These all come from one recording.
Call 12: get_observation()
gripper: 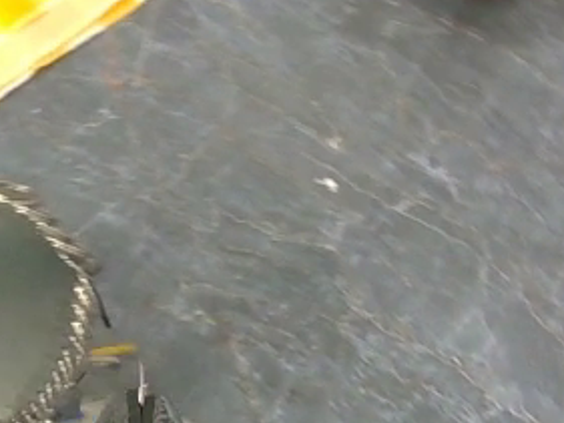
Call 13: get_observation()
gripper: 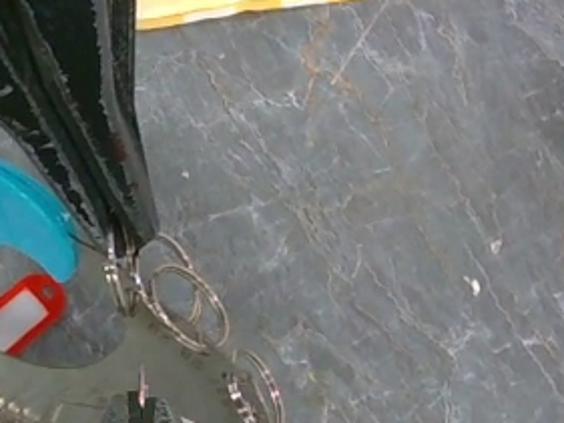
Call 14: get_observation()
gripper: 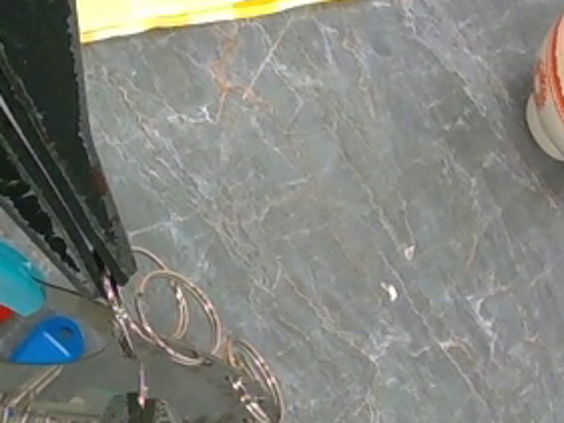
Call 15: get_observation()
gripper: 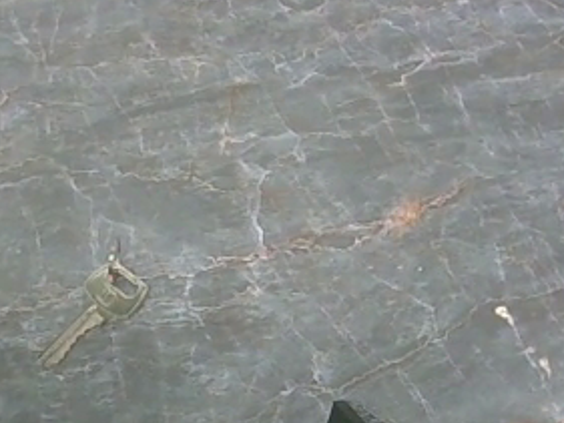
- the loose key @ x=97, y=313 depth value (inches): 12.1
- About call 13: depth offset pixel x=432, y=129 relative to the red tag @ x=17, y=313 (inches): 4.4
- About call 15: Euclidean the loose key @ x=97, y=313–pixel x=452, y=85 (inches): 7.6
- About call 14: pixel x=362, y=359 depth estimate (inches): 15.2
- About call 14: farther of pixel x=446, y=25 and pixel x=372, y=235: pixel x=446, y=25
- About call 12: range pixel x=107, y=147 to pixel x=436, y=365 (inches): 8.2
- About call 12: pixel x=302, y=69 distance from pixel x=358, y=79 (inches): 1.3
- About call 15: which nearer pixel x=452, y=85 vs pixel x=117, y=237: pixel x=117, y=237
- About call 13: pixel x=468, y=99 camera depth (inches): 17.1
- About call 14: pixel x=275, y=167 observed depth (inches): 15.5
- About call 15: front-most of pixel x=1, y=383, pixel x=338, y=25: pixel x=1, y=383
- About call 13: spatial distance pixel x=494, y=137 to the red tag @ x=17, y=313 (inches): 10.3
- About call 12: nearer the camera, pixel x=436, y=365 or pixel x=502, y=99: pixel x=436, y=365
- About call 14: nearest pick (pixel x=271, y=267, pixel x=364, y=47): pixel x=271, y=267
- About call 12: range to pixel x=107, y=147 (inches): 16.9
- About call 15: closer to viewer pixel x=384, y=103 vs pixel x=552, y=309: pixel x=552, y=309
